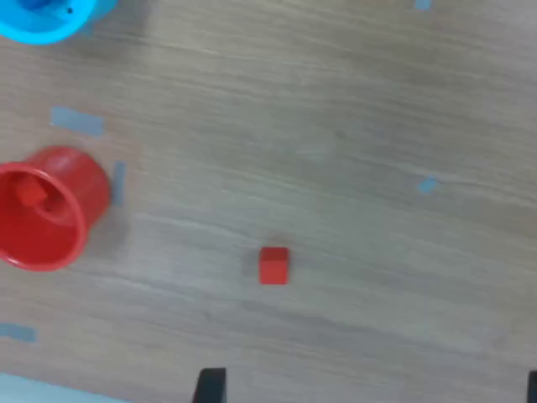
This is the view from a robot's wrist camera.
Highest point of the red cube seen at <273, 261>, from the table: 1.1 in
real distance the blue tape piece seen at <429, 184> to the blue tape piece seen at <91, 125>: 11.6 in
